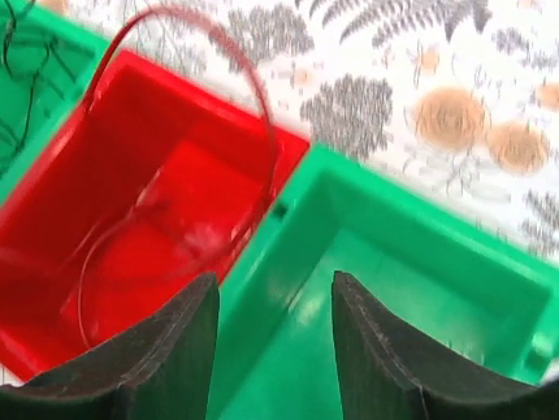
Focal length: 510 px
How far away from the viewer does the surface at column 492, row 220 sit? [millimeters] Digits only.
273
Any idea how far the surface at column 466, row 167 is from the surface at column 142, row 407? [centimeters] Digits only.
25.7
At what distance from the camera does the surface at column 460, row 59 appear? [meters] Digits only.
0.309
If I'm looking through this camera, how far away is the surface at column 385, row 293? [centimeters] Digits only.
26.9
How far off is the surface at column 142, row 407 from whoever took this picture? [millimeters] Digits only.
66
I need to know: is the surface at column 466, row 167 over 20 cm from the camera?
yes
